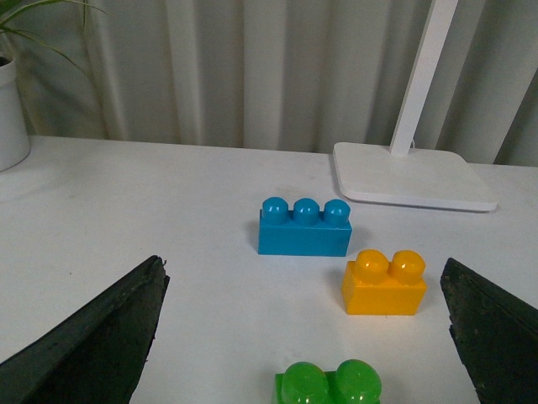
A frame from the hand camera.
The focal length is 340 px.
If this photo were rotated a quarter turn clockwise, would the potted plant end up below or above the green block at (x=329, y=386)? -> above
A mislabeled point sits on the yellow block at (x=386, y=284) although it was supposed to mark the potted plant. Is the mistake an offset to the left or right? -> right
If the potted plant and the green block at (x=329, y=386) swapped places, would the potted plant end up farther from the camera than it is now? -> no
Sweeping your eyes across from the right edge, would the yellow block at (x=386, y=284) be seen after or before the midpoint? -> before
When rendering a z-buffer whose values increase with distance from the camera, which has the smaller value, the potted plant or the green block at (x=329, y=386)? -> the green block
